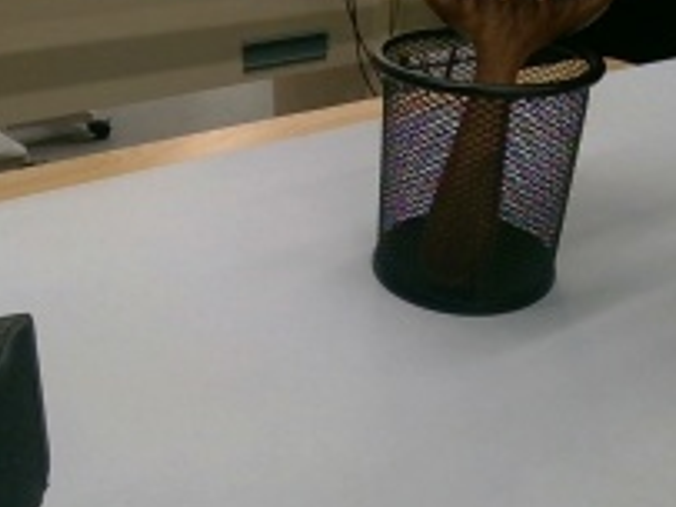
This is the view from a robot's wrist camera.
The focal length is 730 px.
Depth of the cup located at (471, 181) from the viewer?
28.0 cm
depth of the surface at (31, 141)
204.9 cm
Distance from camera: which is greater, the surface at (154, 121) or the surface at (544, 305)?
the surface at (154, 121)
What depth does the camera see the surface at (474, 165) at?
27.6 cm
